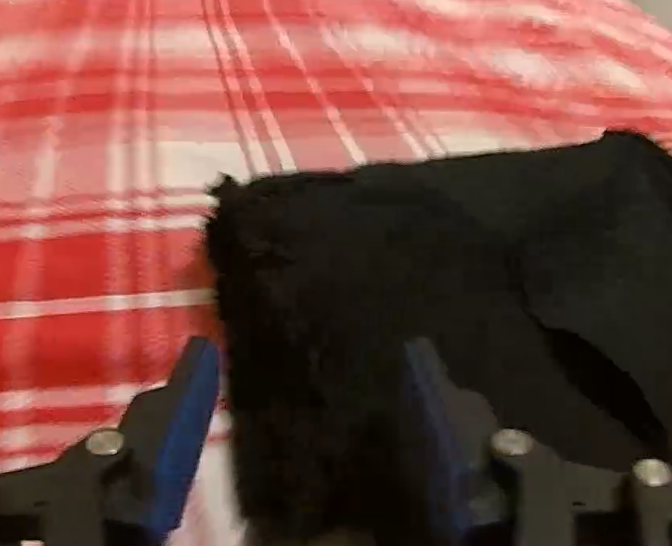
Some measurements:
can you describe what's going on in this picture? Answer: a gripper with two dark fingers that have blue inner pads is reaching toward a piece of black fabric. the fabric has a fuzzy edge and is lying on a red and white plaid cloth. the image is a bit blurry.
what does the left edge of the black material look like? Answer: fuzzy and a bit ragged
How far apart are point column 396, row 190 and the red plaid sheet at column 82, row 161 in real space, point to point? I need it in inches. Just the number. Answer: 6
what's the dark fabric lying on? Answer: it's lying on a red and white plaid cloth.
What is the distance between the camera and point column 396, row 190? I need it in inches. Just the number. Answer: 7
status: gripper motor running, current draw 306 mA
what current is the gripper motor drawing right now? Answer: the gripper motor is drawing 306 mA.
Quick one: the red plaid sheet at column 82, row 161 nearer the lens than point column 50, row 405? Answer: No
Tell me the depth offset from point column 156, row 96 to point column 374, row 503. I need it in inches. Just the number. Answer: -5
